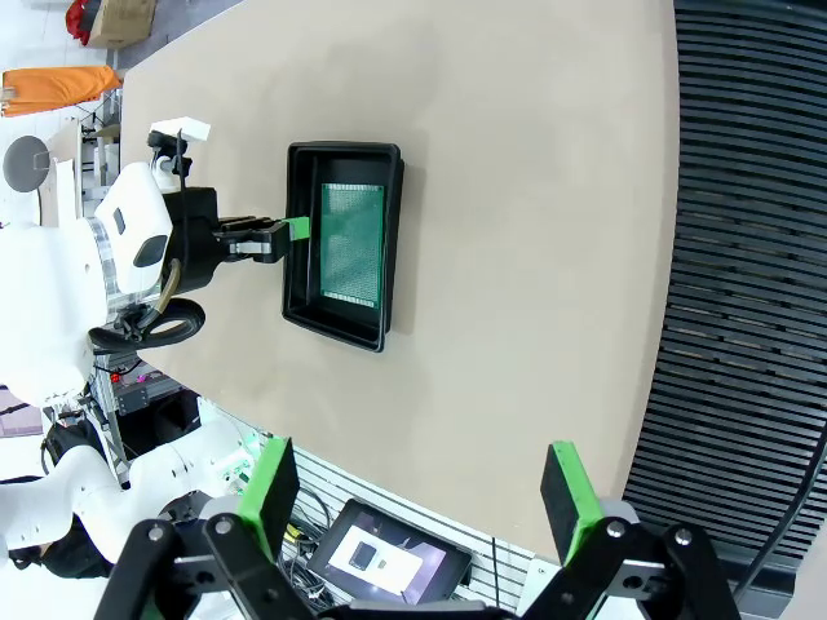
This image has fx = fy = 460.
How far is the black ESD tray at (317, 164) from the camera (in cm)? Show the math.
Physical size ≈ 18.9 cm
Edge pixels: (338, 338), (347, 142)
Size in the image = √((347 - 338)² + (338 - 142)²) = 196 px
Depth = focal length × physical size / size in the image = 460 × 18.9 / 196 = 44.4 cm
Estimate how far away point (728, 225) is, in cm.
24.7
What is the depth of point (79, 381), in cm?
29.8
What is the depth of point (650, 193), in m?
0.289
